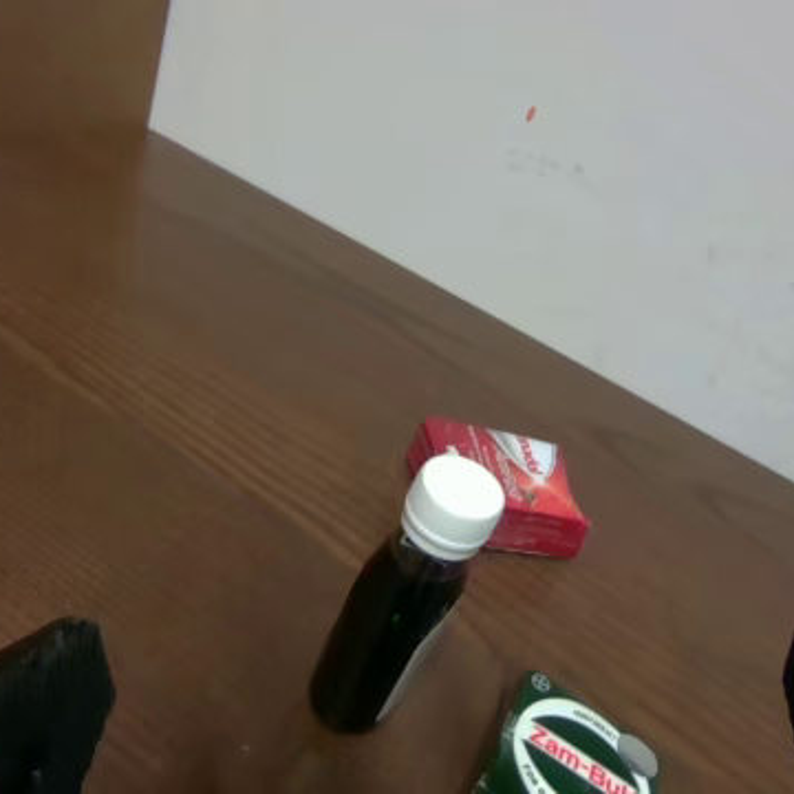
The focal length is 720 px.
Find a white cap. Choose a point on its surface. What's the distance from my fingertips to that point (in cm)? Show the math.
Where the fingertips would meet: at (423, 652), depth ≈ 9.5 cm
White cap: at (453, 508), depth ≈ 21.7 cm
Forward = object depth − fingertip depth = 21.7 − 9.5 = 12.2 cm
Right of the fingertips ≈ 0.8 cm
Down from the fingertips ≈ -0.1 cm
Total distance = √(forward² + right² + down²) = √(12.2² + 0.8² + (-0.1)²) = 12.2 cm
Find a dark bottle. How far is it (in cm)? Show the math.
Location: (409, 585)
Opposite edges: (361, 573), (443, 616)
Size in pixels = √((443 − 361)² + (616 − 573)²) = 93 px
Physical size ≈ 3.1 cm
Depth = focal length × physical size ÷ size in pixels = 720 × 3.1 ÷ 93 = 24.0 cm
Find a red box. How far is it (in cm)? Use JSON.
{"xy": [545, 526], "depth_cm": 37.6}
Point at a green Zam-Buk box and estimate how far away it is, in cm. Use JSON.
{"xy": [565, 753], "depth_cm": 26.3}
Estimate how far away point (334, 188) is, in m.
0.67
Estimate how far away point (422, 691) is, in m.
0.30
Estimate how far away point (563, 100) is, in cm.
56.5
